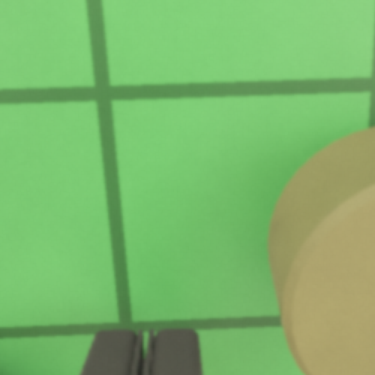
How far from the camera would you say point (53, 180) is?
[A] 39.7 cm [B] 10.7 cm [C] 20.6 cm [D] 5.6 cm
[B] 10.7 cm
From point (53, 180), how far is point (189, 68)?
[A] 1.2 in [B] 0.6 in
[A] 1.2 in
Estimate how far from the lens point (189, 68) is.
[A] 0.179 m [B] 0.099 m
[B] 0.099 m
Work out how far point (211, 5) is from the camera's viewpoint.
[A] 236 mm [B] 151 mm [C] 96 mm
[C] 96 mm
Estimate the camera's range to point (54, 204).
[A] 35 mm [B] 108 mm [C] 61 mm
[B] 108 mm
